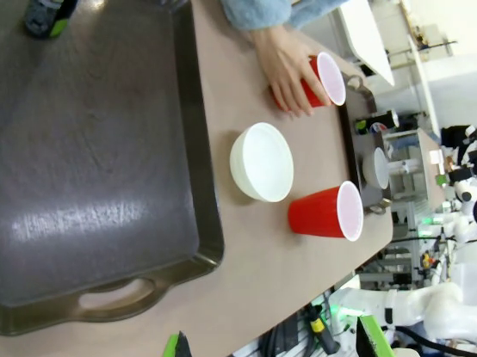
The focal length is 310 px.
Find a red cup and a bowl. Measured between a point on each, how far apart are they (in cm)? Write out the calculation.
Red cup: pixel (330, 212), depth ≈ 46.1 cm
Bowl: pixel (261, 158), depth ≈ 43.5 cm
Offset across the image ≈ 12.9 cm
Depth offset = 46.1 - 43.5 = 2.6 cm
Straight-line distance = √(offset across the image² + depth offset²) = √(12.9² + 2.6²) = 13.2 cm
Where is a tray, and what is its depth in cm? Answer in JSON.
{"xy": [100, 195], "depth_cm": 29.2}
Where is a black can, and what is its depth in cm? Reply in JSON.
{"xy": [46, 16], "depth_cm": 20.8}
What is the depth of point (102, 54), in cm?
29.3
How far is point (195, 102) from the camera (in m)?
0.370
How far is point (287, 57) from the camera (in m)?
0.452
